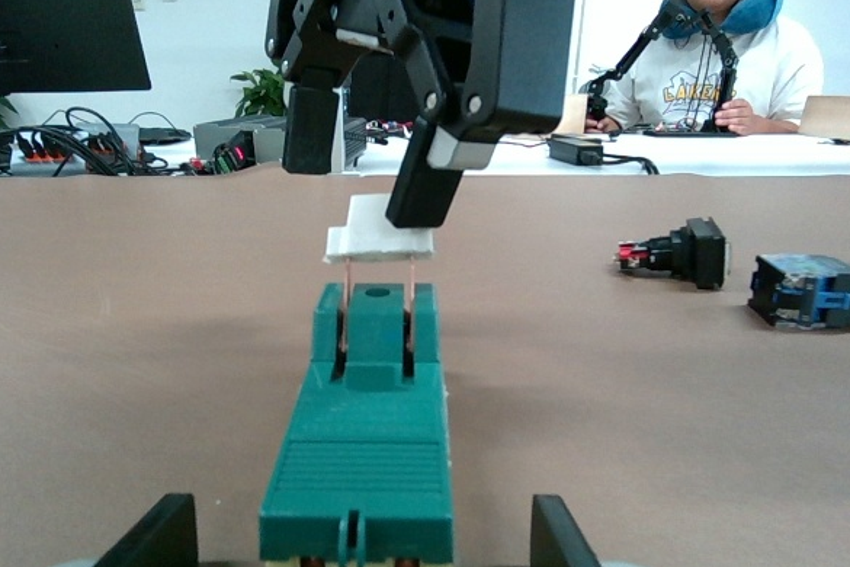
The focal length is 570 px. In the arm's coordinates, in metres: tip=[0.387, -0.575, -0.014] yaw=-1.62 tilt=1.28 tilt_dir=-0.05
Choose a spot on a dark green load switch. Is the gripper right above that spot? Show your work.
Dark green load switch: pixel (361, 460)
Where the gripper would land: (364, 526)
Error right in the picture: about 0.001 m
Error up in the picture: about -0.015 m, ignoring height (the point only appears above the landing spot because of the viewpoint)
Picture right, in the arm's axes = (cos(yaw), sin(yaw)) = (cos(-1.62), sin(-1.62)) = (-0.049, -0.999)
Picture up, in the arm's axes = (-sin(yaw), cos(yaw)) = (0.999, -0.049)
Move = error right * picture right + error up * picture up = 0.001 * (-0.049, -0.999) + (-0.015) * (0.999, -0.049) = (-0.015, 0.000) m
Target = tip + move = (0.387, -0.575) + (-0.015, 0.000) = (0.372, -0.575) m
Length of the move = sqrt((-0.015)^2 + 0.000^2) = 0.015 m
Lined up (within 0.02 m)? 0.015 < 0.02, so yes
